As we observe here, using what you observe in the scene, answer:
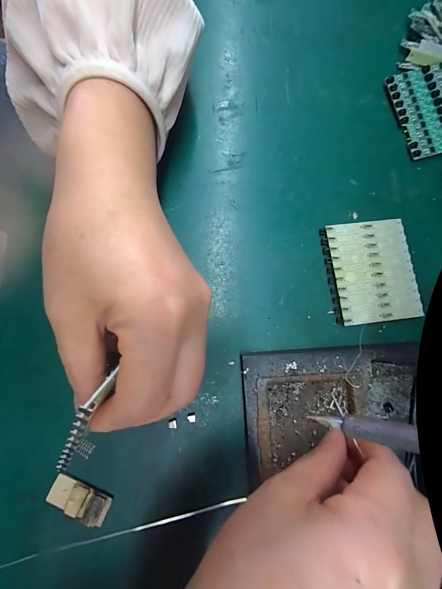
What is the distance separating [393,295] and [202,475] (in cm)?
19.4

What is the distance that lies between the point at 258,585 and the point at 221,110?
0.295 metres

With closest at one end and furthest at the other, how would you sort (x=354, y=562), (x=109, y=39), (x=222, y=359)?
(x=354, y=562), (x=109, y=39), (x=222, y=359)

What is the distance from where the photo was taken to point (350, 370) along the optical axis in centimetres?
18.6

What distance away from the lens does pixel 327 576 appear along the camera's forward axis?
9.0 cm

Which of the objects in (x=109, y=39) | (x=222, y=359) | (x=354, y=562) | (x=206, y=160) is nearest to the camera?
(x=354, y=562)

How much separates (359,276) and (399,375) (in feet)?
0.252

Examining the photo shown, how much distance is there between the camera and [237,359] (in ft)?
0.638

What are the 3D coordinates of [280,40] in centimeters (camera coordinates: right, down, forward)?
(5.6, -23.8, 24.5)

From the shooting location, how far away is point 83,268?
0.337 ft

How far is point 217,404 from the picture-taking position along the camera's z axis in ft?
0.622

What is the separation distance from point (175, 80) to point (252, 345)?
0.591 feet

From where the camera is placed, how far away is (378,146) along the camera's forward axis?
231 mm

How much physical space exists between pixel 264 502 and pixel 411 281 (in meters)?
0.190

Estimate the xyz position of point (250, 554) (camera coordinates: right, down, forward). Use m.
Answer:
(0.012, 0.102, 0.103)

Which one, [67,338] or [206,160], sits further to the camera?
[206,160]

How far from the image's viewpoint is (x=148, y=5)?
14.3cm

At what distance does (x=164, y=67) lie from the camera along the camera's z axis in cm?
15.2

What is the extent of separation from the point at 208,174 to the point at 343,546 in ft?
0.764

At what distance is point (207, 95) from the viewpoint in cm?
23.0

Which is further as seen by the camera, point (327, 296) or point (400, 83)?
point (400, 83)

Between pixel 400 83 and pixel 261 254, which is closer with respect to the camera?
pixel 261 254

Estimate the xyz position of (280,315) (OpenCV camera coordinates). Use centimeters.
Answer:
(4.5, 1.7, 20.2)
